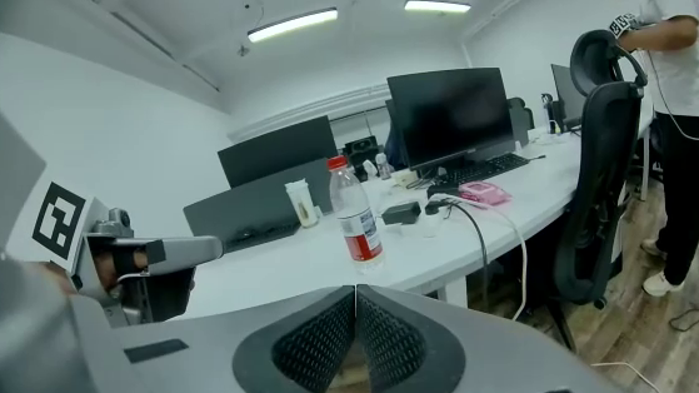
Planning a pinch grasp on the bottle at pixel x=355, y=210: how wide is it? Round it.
about 6 centimetres

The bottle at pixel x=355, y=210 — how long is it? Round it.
about 20 centimetres

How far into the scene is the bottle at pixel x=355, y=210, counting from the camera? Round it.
about 32 centimetres

